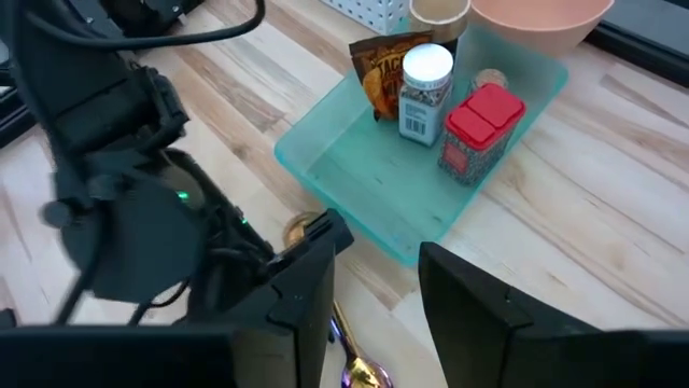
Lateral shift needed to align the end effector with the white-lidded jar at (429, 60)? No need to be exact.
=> right 6 cm
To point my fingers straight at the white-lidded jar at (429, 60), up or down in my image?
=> up
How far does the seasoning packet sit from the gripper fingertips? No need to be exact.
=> around 27 cm
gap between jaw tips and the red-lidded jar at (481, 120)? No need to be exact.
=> around 25 cm
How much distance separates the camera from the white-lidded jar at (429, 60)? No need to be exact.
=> around 32 cm
